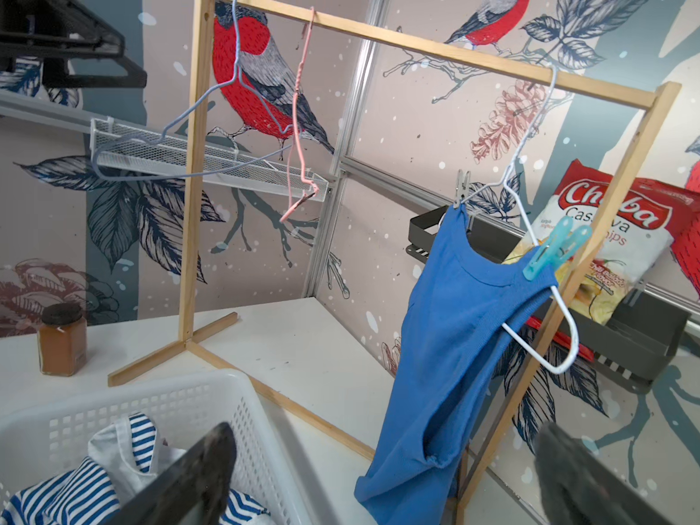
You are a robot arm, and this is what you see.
Question: Which has the larger distance to the camera, the teal clothespin at pixel (x=562, y=244) or the amber jar at pixel (x=64, y=323)?
A. the teal clothespin
B. the amber jar
Answer: B. the amber jar

Question: Estimate the real-world distance between the amber jar at pixel (x=64, y=323) and the teal clothespin at pixel (x=562, y=244).
A. 193.9 centimeters
B. 68.4 centimeters
C. 115.1 centimeters
D. 40.6 centimeters
Answer: B. 68.4 centimeters

